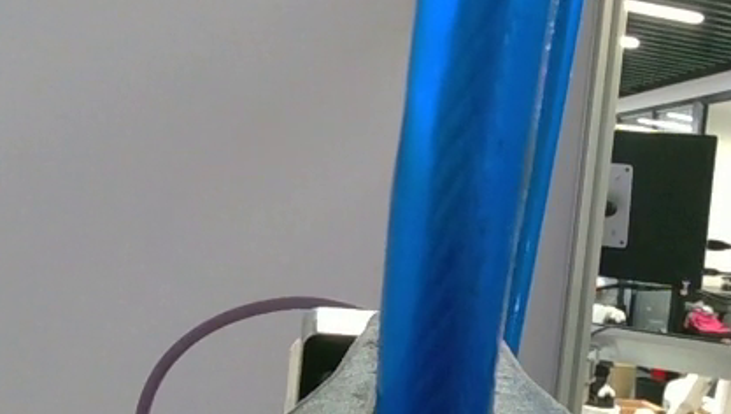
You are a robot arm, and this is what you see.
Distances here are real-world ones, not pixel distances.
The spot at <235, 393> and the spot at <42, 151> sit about 31.3 cm from each other.
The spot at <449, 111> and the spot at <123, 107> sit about 76.5 cm from each other.
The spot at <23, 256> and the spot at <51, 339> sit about 8.7 cm from each other.
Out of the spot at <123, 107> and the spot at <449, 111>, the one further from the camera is the spot at <123, 107>.
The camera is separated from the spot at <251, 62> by 80.5 cm.
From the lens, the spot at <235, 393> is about 81.9 cm away.
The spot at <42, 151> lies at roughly 78.0 cm from the camera.
